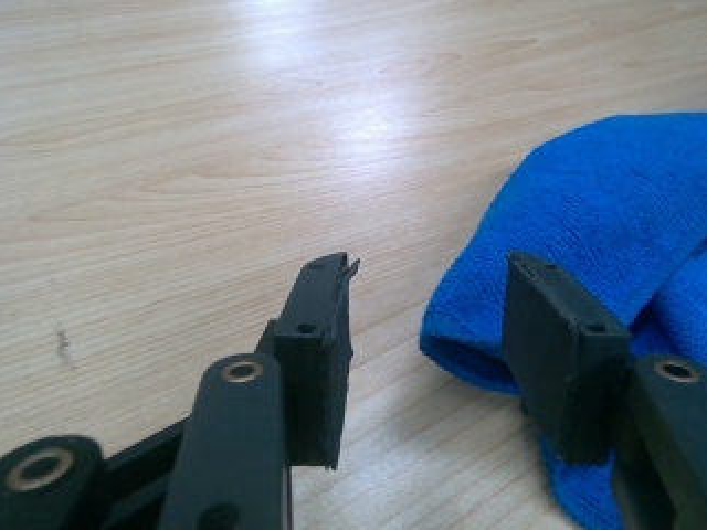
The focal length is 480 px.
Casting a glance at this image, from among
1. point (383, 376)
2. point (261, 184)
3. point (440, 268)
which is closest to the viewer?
point (383, 376)

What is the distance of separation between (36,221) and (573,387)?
0.638 ft

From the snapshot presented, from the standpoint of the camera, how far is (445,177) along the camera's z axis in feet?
0.731

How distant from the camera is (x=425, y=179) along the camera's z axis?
221 mm

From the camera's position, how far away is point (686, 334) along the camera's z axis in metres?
0.146

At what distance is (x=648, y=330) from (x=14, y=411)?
7.78 inches

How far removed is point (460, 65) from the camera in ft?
0.978

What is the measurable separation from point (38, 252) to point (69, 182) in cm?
3.9

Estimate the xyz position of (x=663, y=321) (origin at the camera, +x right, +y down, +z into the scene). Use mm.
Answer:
(103, 19, 152)

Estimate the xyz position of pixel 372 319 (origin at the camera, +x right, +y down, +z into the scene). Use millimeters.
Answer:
(7, 19, 168)

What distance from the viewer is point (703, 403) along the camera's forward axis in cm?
5.8

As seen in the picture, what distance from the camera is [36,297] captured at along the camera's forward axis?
0.165 m

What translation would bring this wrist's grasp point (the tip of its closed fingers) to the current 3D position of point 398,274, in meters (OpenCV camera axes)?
(0.002, -0.004, 0.070)

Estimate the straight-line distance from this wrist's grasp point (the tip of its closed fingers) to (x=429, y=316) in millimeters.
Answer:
25

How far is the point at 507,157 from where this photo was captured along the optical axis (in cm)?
23.7

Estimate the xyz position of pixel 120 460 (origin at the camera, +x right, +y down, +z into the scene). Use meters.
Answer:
(-0.030, 0.025, 0.063)

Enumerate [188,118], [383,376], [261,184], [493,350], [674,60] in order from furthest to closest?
1. [674,60]
2. [188,118]
3. [261,184]
4. [383,376]
5. [493,350]

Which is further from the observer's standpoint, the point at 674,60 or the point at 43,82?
the point at 674,60

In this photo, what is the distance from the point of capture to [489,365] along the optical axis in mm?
140

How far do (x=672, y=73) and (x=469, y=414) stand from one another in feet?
1.008

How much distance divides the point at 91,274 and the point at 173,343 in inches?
1.70

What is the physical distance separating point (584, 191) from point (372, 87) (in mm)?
155

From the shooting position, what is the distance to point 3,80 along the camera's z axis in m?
0.246

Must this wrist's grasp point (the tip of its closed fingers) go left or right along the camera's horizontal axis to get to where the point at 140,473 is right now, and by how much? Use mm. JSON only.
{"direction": "left", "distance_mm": 43}

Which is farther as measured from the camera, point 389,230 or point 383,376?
point 389,230

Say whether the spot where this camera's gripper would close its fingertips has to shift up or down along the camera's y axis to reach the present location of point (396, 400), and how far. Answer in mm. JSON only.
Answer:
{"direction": "down", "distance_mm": 35}
